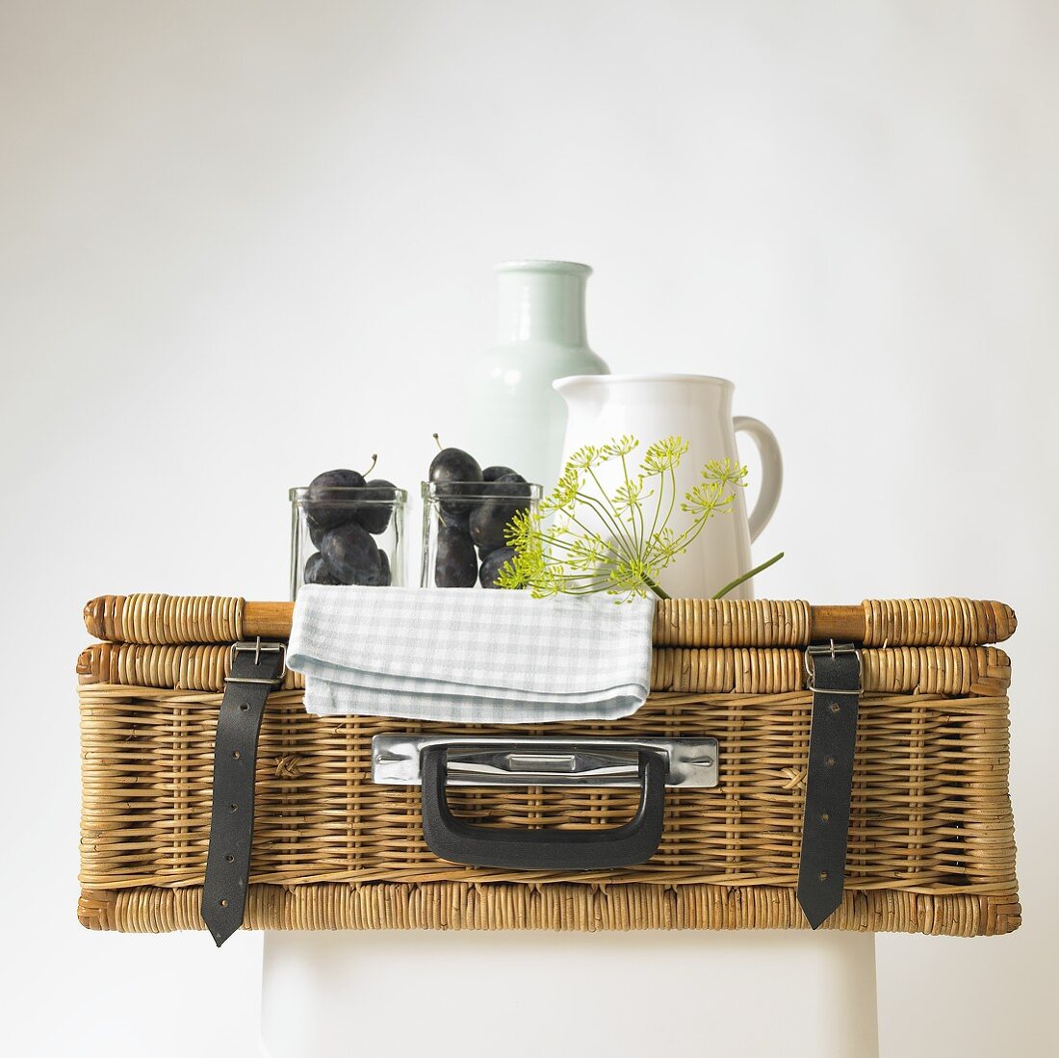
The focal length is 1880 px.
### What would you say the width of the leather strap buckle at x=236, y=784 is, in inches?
0.8

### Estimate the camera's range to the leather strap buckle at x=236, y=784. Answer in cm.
96.6

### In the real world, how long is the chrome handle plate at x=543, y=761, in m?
0.176

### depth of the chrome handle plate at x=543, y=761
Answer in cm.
96.4

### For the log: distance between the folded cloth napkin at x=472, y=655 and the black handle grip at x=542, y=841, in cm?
10.2

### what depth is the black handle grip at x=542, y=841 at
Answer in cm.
95.2

